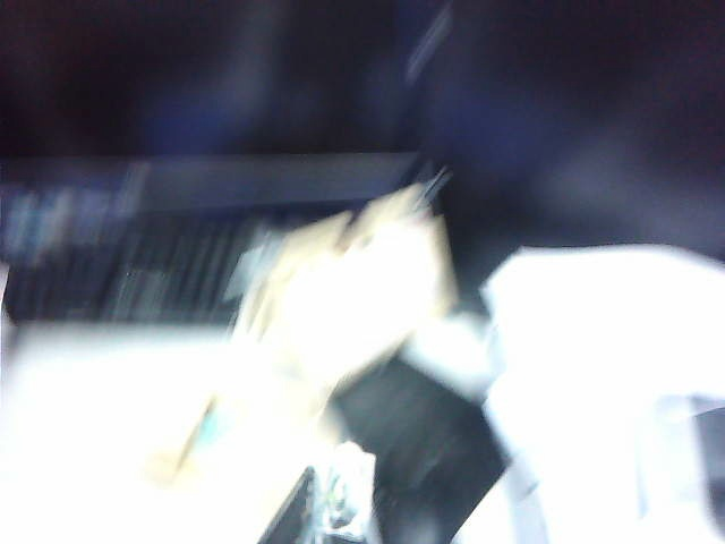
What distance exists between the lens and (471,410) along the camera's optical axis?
50.2cm

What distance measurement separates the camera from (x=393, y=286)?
0.527 metres

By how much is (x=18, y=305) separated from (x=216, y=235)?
0.220 metres

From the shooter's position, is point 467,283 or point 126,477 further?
point 467,283

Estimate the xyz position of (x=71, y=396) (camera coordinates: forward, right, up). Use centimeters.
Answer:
(49.4, -28.3, -12.0)

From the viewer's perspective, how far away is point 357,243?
1.652 feet

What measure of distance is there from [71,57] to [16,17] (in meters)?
0.053

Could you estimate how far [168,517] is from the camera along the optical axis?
411mm

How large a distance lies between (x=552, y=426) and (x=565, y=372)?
5.0 cm

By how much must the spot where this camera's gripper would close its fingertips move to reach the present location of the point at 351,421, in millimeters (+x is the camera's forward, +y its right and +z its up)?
(393, -7, -106)

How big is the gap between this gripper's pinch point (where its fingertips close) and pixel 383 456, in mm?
388

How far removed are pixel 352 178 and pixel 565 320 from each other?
0.922ft

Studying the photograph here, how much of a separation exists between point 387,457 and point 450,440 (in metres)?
0.061

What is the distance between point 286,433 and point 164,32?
387mm

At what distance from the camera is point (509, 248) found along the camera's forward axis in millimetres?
586

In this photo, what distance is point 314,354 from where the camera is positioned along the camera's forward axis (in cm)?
49.1

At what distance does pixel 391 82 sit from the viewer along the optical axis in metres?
0.524

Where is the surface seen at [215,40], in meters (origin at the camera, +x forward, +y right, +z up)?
(0.492, -0.145, 0.218)

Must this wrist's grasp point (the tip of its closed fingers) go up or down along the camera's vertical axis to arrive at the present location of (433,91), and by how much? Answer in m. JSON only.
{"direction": "up", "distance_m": 0.216}

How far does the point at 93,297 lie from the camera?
0.563 metres

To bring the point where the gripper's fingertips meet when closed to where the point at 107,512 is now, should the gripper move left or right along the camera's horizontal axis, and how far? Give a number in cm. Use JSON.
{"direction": "left", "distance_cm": 20.0}

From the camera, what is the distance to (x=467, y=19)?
467 mm

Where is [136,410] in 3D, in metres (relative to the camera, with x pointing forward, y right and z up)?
(0.484, -0.217, -0.131)
